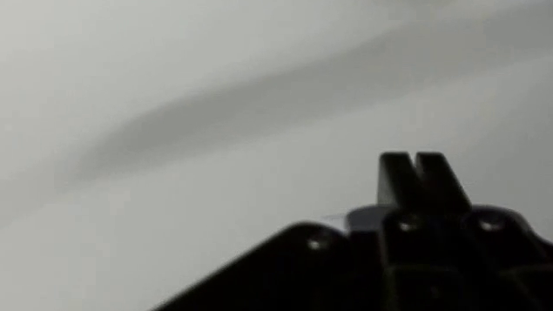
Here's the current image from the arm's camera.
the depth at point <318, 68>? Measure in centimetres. It's 37.5 centimetres away.
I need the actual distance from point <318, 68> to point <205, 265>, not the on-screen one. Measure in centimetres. ~14.6 centimetres
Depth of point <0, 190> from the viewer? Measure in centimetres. It's roughly 33.0 centimetres from the lens.
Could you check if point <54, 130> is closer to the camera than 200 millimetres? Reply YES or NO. NO.
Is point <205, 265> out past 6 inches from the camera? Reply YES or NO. YES.
